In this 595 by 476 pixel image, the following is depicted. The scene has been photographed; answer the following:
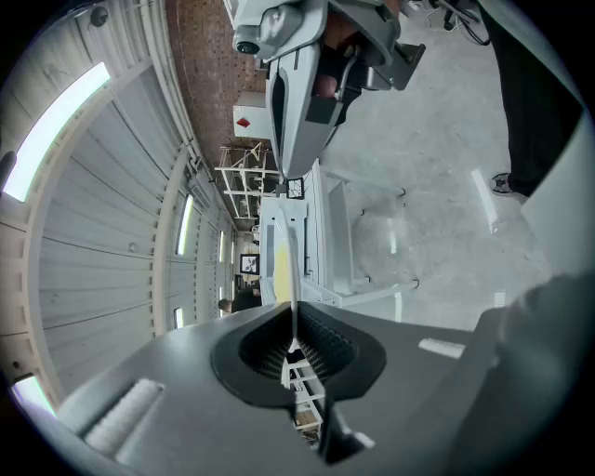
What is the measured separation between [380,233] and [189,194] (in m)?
3.068

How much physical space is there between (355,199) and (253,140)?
2273 millimetres

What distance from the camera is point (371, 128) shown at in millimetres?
1122

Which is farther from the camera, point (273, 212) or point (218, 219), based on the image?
point (218, 219)

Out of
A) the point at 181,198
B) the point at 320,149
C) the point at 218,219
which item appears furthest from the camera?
the point at 218,219

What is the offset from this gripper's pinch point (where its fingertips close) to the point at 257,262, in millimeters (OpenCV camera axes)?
(-195, 92, 589)

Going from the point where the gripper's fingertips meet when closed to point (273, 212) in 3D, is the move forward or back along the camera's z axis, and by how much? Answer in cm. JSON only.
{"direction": "forward", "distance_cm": 60.0}

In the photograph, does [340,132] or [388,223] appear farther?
[340,132]

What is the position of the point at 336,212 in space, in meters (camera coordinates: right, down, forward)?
(0.250, -0.132, 0.818)

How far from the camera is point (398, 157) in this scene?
903 mm

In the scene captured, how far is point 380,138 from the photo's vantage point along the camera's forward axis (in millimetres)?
1040

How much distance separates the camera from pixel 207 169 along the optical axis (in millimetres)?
2998

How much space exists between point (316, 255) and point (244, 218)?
391.4cm

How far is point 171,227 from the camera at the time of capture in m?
2.219

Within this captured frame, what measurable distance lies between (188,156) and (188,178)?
0.553m

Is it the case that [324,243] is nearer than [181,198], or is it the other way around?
[324,243]

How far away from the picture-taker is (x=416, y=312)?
737 millimetres

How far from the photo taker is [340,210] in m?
0.781

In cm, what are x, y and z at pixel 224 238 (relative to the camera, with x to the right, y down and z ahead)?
(-230.7, 13.6, 435.6)

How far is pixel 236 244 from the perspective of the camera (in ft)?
15.132

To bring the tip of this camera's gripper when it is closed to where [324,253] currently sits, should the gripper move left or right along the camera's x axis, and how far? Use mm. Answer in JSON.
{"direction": "right", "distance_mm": 124}

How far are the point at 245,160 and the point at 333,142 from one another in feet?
5.820

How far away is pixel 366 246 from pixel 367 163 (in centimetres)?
85.3

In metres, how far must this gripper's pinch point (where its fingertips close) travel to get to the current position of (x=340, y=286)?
0.716

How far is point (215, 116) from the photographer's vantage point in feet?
5.854

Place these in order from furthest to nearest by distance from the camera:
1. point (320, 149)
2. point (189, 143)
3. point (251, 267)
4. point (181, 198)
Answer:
point (181, 198) > point (189, 143) > point (251, 267) > point (320, 149)

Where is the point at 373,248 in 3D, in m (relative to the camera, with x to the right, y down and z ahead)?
(0.743, 0.135, 1.220)
